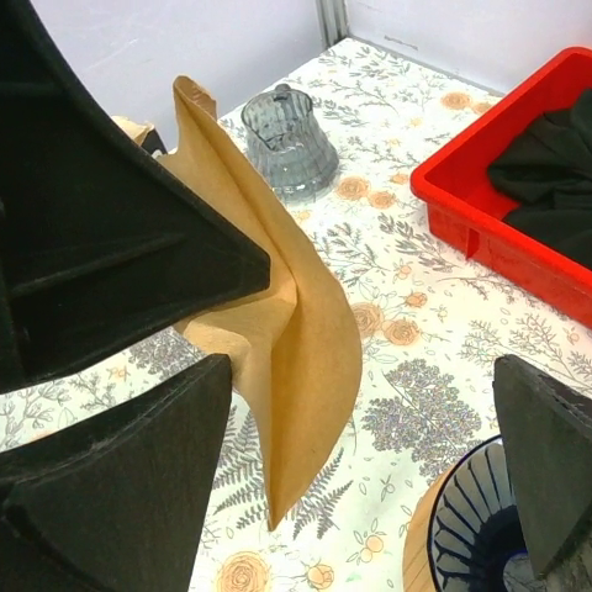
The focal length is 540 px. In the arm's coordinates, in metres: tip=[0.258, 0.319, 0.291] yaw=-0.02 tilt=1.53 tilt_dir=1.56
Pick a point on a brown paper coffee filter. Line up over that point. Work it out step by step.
Brown paper coffee filter: pixel (284, 332)
Spot straight below the gripper: (411, 572)
Error right in the picture: about -0.023 m
Error up in the picture: about 0.013 m
Picture right, in the arm's axes = (cos(yaw), sin(yaw)) = (cos(-0.02), sin(-0.02)) = (1.000, -0.020)
Picture up, in the arm's axes = (-sin(yaw), cos(yaw)) = (0.020, 1.000)
Move = error right * picture right + error up * picture up = -0.023 * (1.000, -0.020) + 0.013 * (0.020, 1.000) = (-0.023, 0.013) m
Target = tip + move = (0.258, 0.319) + (-0.023, 0.013) = (0.235, 0.332) m
Length of the move = sqrt((-0.023)^2 + 0.013^2) = 0.026 m
Lined up to begin with (within 0.02 m)? 0.026 >= 0.02, so no
